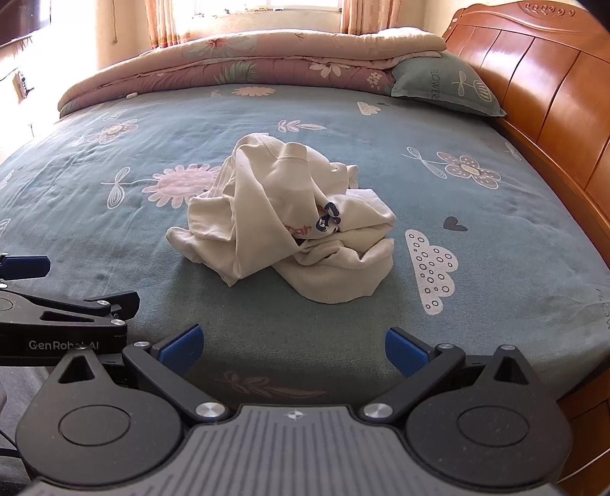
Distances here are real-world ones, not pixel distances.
| the point at 292,158 → the point at 362,148 length | 33.1cm |
| more distant of the point at 362,148 / the point at 292,158 | the point at 362,148 |
| the point at 107,309 distance to camera | 12.9cm |
| dist the point at 107,309 to the point at 247,132 | 55.7cm |
| range the point at 470,258 to the point at 272,320 | 27.6cm |
| proximity winner the point at 325,248 vs the point at 470,258 | the point at 325,248 |
| the point at 272,320 camera distance | 27.9cm |
